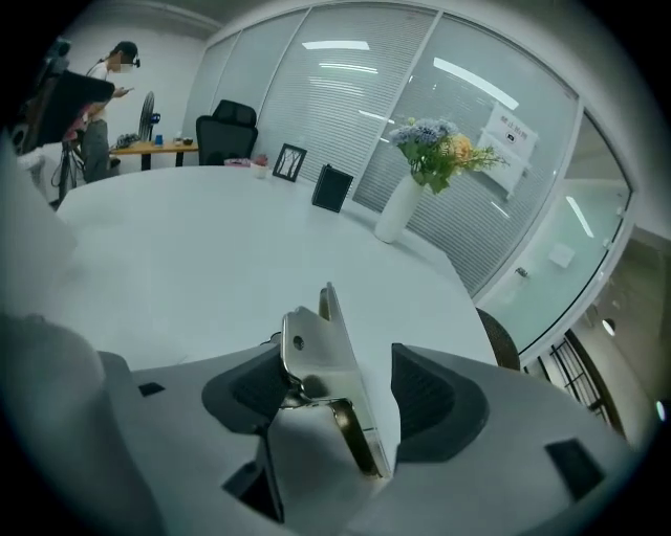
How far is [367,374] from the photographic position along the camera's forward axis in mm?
118

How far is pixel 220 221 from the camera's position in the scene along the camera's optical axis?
20.6 centimetres

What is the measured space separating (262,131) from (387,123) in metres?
1.03

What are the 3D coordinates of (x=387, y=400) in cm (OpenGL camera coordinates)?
(4.1, -10.8, -10.3)

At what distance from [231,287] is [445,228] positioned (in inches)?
41.34

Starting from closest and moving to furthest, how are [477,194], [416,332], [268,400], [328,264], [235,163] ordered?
[268,400] → [416,332] → [328,264] → [477,194] → [235,163]

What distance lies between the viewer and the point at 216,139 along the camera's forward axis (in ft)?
2.65

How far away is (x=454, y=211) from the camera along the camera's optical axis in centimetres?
76.8

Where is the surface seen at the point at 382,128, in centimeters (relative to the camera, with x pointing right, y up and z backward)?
(26.6, 81.6, -73.0)

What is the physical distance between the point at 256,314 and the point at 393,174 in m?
1.01

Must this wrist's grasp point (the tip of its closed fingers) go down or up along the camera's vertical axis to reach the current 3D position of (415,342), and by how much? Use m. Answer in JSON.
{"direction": "down", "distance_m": 0.037}

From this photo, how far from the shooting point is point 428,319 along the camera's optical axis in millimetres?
213

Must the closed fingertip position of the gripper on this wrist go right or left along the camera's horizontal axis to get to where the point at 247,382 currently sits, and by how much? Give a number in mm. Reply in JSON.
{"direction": "left", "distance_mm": 30}

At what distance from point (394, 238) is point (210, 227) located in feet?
1.34

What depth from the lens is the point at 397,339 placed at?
0.532ft

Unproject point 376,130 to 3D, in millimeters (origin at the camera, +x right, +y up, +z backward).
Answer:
(239, 818, -753)

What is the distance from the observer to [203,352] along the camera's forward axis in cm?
8.2

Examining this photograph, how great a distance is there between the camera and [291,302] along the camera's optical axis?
150mm

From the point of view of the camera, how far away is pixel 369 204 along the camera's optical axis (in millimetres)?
964

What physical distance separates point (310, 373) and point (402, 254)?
1.232ft

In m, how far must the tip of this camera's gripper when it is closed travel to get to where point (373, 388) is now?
0.06

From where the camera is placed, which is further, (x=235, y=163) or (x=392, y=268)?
(x=235, y=163)

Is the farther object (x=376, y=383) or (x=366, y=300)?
(x=366, y=300)

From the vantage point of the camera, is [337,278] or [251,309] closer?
[251,309]

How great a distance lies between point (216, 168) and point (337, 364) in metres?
0.73

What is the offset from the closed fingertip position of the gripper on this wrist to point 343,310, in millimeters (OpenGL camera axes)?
(14, 7, -61)

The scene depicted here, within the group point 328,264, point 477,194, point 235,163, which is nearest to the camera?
point 328,264
